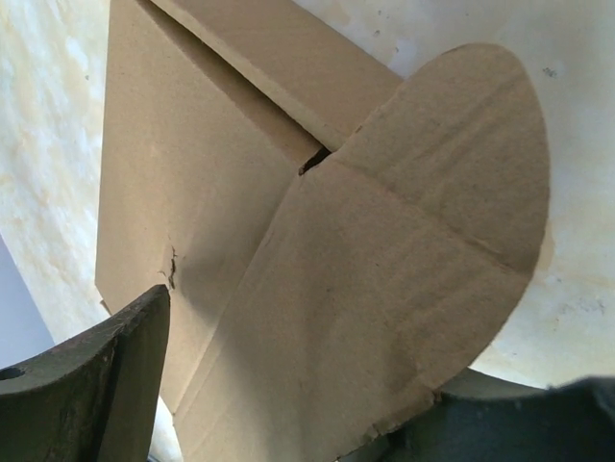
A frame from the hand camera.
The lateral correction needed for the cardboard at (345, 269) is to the right.
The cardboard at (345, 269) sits 84 mm from the camera.
